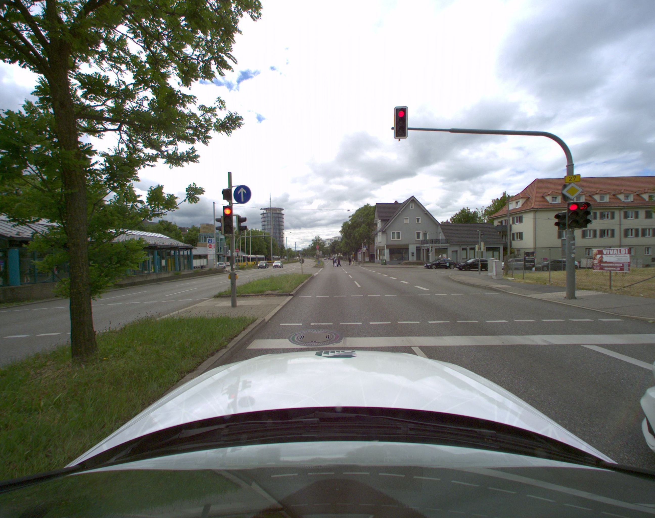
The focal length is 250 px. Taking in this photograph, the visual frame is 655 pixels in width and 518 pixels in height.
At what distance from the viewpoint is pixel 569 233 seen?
1557 inches

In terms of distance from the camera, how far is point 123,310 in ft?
27.4

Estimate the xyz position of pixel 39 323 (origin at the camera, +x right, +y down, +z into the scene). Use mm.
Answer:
(-8161, 1813, 6827)

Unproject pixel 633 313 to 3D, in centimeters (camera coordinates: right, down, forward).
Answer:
(774, 141, 629)

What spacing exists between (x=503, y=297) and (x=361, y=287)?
585 centimetres

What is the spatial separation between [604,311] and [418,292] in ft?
18.1

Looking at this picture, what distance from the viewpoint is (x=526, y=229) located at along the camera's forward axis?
4101cm

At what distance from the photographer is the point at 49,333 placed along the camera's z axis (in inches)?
225

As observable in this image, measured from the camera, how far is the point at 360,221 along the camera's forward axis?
60.7 m

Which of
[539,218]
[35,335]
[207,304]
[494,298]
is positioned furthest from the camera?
[539,218]

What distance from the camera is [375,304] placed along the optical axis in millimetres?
8100

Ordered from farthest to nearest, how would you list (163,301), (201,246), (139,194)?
(201,246)
(163,301)
(139,194)

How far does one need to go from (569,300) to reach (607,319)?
96.2 inches

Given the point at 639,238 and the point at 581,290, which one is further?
the point at 639,238

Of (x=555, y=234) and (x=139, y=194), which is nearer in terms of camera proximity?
(x=139, y=194)

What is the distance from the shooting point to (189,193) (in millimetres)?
3815

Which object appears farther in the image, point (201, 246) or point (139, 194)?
point (201, 246)

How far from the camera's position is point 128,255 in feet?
11.5

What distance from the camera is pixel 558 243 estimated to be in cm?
3946

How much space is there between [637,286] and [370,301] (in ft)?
33.6

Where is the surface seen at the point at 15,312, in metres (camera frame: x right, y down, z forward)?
(-11.84, 2.04, 9.18)

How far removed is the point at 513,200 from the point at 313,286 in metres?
47.5

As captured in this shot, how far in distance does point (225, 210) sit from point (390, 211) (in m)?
43.2
